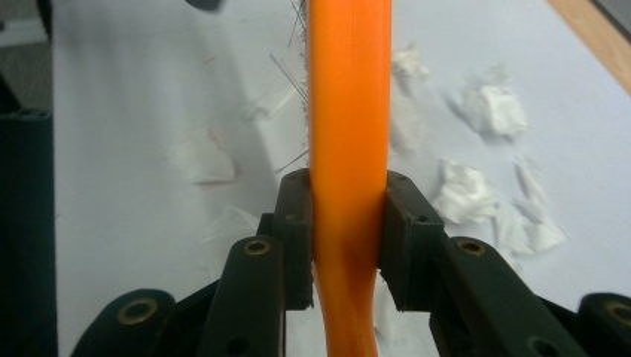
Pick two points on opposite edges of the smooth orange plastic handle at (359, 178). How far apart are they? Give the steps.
Real size ≈ 2.1 cm
Edges: (311, 178), (386, 178)
Apparent size = 386 − 311 = 75 px
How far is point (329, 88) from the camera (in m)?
0.085
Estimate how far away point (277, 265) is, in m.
0.066
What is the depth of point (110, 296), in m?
0.189
